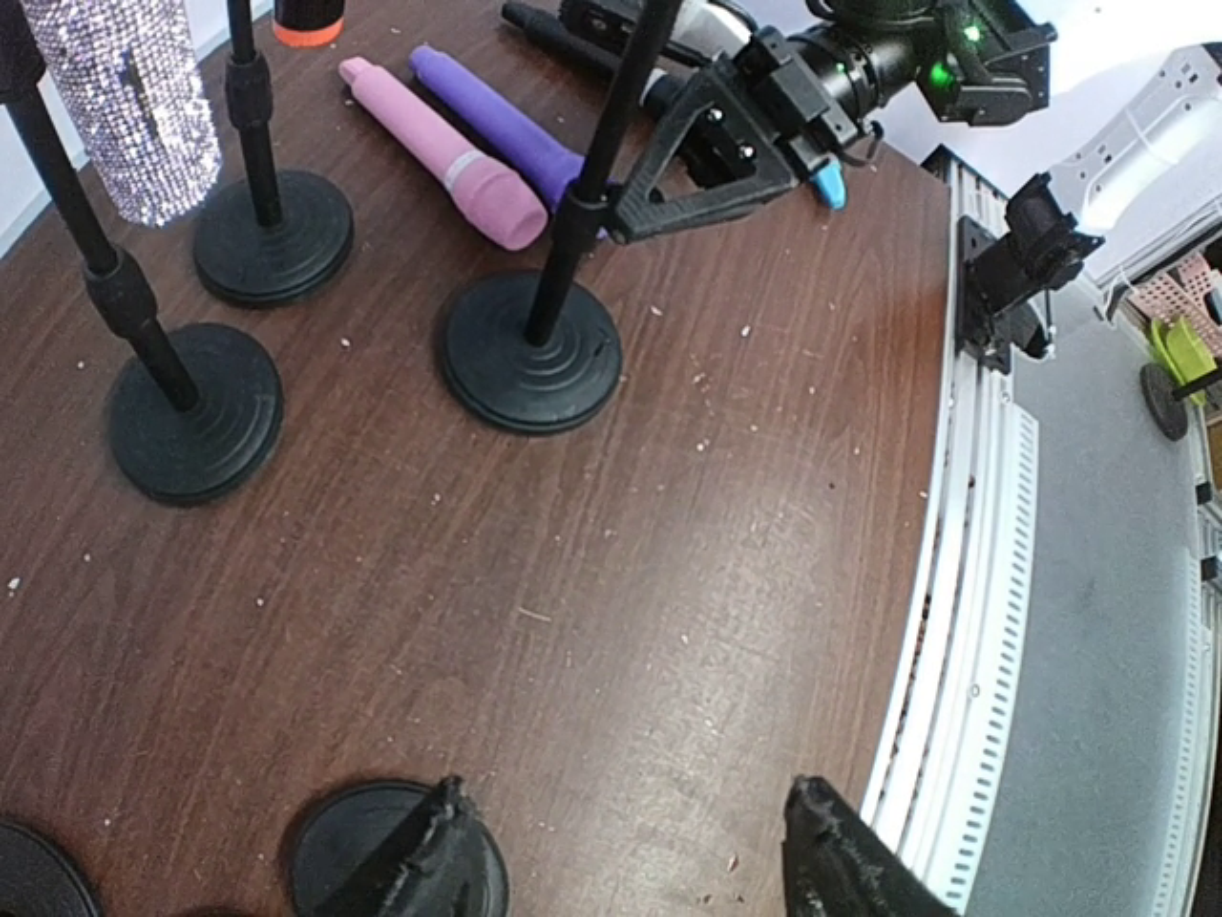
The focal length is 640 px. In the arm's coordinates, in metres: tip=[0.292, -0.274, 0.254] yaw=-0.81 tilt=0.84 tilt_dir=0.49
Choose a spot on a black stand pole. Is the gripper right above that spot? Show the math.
Black stand pole: pixel (273, 237)
Going straight down, the gripper lands at: (501, 744)
Offset right in the image ~ -0.171 m
Offset up in the image ~ 0.277 m
Image right, in the arm's axes = (cos(yaw), sin(yaw)) = (cos(-0.81), sin(-0.81)) = (0.689, -0.724)
Image up, in the arm's axes = (-sin(yaw), cos(yaw)) = (0.724, 0.689)
Move = offset right * image right + offset up * image up = -0.171 * (0.689, -0.724) + 0.277 * (0.724, 0.689) = (0.083, 0.315) m
Goal = tip + move = (0.292, -0.274) + (0.083, 0.315) = (0.375, 0.041) m
Length of the move = sqrt(0.083**2 + 0.315**2) = 0.326 m
Lined up (within 0.02 m)? 0.326 >= 0.02, so no
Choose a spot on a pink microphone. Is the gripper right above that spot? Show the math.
Pink microphone: pixel (489, 191)
Going straight down, the gripper lands at: (501, 744)
Offset right in the image ~ -0.039 m
Offset up in the image ~ 0.322 m
Image right, in the arm's axes = (cos(yaw), sin(yaw)) = (cos(-0.81), sin(-0.81)) = (0.689, -0.724)
Image up, in the arm's axes = (-sin(yaw), cos(yaw)) = (0.724, 0.689)
Move = offset right * image right + offset up * image up = -0.039 * (0.689, -0.724) + 0.322 * (0.724, 0.689) = (0.206, 0.250) m
Goal = tip + move = (0.292, -0.274) + (0.206, 0.250) = (0.498, -0.024) m
Length of the move = sqrt(0.206**2 + 0.250**2) = 0.324 m
Lined up (within 0.02 m)? 0.324 >= 0.02, so no
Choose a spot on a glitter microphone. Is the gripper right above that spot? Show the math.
Glitter microphone: pixel (149, 96)
Going straight down, the gripper lands at: (501, 744)
Offset right in the image ~ -0.125 m
Offset up in the image ~ 0.141 m
Image right, in the arm's axes = (cos(yaw), sin(yaw)) = (cos(-0.81), sin(-0.81)) = (0.689, -0.724)
Image up, in the arm's axes = (-sin(yaw), cos(yaw)) = (0.724, 0.689)
Move = offset right * image right + offset up * image up = -0.125 * (0.689, -0.724) + 0.141 * (0.724, 0.689) = (0.016, 0.188) m
Goal = tip + move = (0.292, -0.274) + (0.016, 0.188) = (0.308, -0.086) m
Length of the move = sqrt(0.016**2 + 0.188**2) = 0.189 m
Lined up (within 0.02 m)? 0.189 >= 0.02, so no
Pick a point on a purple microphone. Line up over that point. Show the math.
Purple microphone: pixel (527, 148)
Going straight down, the gripper lands at: (501, 744)
Offset right in the image ~ -0.019 m, after correcting for the viewing angle (in raw pixels, the point is right of the landing spot)
Offset up in the image ~ 0.379 m
Image right, in the arm's axes = (cos(yaw), sin(yaw)) = (cos(-0.81), sin(-0.81)) = (0.689, -0.724)
Image up, in the arm's axes = (-sin(yaw), cos(yaw)) = (0.724, 0.689)
Move = offset right * image right + offset up * image up = -0.019 * (0.689, -0.724) + 0.379 * (0.724, 0.689) = (0.261, 0.275) m
Goal = tip + move = (0.292, -0.274) + (0.261, 0.275) = (0.553, 0.001) m
Length of the move = sqrt(0.261**2 + 0.275**2) = 0.379 m
Lined up already (within 0.02 m)? 0.379 >= 0.02, so no
